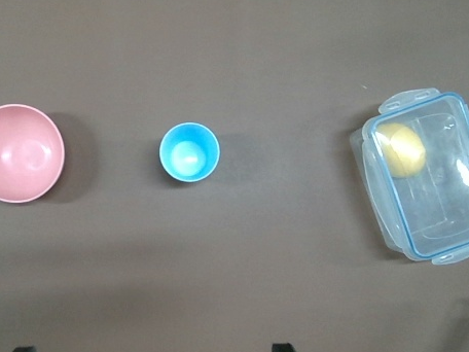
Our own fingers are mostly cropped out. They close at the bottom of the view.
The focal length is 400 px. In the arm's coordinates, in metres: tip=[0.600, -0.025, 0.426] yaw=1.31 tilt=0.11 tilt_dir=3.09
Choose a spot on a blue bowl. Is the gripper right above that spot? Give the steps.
Blue bowl: at (190, 151)
Where the gripper would land: (179, 243)
Gap right in the picture ≈ 0.019 m
Gap up in the picture ≈ 0.135 m
Picture right, in the arm's axes = (cos(yaw), sin(yaw)) = (cos(1.31), sin(1.31)) = (0.258, 0.966)
Picture up, in the arm's axes = (-sin(yaw), cos(yaw)) = (-0.966, 0.258)
Move = gap right × picture right + gap up × picture up = 0.019 × (0.258, 0.966) + 0.135 × (-0.966, 0.258) = (-0.126, 0.053) m
New position = tip + move = (0.600, -0.025) + (-0.126, 0.053) = (0.474, 0.028) m
Distance to move = √((-0.126)² + 0.053²) = 0.137 m
Lined up (within 0.02 m)? 0.137 ≥ 0.02, so no
